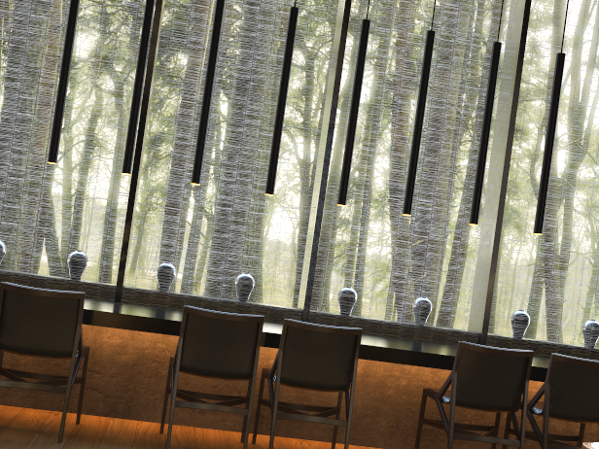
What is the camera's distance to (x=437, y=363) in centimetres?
547

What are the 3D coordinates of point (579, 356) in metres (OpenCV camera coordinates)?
(2.35, 1.11, 7.30)

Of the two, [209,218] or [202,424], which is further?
[209,218]

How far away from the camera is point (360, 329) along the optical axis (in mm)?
4947

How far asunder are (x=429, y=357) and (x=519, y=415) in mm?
928

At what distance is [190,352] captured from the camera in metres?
4.86

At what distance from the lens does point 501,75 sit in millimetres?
7573

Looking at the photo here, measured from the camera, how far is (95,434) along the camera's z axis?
4.93 m

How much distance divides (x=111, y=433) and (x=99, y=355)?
645 mm

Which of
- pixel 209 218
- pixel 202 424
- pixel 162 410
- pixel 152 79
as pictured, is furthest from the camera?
pixel 209 218

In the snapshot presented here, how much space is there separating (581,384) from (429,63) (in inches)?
91.2

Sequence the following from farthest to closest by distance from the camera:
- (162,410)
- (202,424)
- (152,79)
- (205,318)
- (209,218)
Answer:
(209,218), (152,79), (202,424), (162,410), (205,318)

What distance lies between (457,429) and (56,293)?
2.50 m

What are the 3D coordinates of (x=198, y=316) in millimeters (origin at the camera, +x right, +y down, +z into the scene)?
(-567, 518, 4818)

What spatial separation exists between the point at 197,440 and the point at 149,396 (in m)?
0.55

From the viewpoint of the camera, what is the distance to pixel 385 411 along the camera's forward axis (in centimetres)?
575

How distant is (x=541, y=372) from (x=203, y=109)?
2.78m

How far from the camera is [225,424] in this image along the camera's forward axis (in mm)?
5598

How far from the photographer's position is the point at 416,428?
19.0 ft

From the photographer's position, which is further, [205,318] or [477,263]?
[477,263]

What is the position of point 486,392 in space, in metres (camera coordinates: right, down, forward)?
(1.10, 0.99, 5.09)

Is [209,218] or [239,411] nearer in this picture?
[239,411]

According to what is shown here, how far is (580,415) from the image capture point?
519 centimetres
